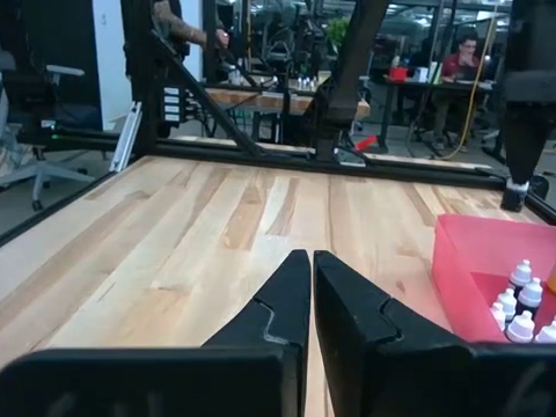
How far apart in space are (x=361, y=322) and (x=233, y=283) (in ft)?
1.10

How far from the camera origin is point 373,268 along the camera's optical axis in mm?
438

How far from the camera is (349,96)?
0.67 meters

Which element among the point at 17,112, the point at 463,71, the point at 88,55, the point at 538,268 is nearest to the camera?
the point at 538,268

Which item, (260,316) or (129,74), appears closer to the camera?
(260,316)

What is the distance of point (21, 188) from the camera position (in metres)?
2.52

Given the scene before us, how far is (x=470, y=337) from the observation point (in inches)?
12.15

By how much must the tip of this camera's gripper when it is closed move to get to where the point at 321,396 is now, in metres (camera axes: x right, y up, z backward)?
(0.020, -0.118, -0.164)

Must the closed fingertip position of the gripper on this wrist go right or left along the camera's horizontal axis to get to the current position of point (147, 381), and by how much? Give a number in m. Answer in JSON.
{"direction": "left", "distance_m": 0.024}

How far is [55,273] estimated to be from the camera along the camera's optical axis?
38.2cm

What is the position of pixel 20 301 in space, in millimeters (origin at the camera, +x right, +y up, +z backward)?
(-233, -84, -341)

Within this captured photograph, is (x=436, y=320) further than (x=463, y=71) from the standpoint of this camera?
No

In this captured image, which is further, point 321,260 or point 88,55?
point 88,55

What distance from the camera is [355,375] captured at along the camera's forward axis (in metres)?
0.07

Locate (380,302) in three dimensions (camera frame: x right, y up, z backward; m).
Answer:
(0.020, -0.018, -0.073)

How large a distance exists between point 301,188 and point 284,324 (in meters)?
0.61

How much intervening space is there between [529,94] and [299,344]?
0.29 m

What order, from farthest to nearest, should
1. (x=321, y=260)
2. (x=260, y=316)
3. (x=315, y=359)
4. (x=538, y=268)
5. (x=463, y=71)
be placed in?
(x=463, y=71) → (x=538, y=268) → (x=315, y=359) → (x=321, y=260) → (x=260, y=316)

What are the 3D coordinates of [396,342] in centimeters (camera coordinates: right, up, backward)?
(1.9, -2.1, -5.9)

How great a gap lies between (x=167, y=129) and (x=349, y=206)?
445 millimetres

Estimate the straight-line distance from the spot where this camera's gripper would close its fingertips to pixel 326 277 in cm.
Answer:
2.2

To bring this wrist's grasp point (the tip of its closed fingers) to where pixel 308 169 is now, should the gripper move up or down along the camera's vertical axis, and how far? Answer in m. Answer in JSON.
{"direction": "up", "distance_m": 0.095}

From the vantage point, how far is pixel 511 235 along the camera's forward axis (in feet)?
1.39

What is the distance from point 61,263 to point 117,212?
0.14 meters

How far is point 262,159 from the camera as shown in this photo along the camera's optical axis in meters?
0.76

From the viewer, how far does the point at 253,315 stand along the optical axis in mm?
68

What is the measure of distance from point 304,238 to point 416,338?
436 mm
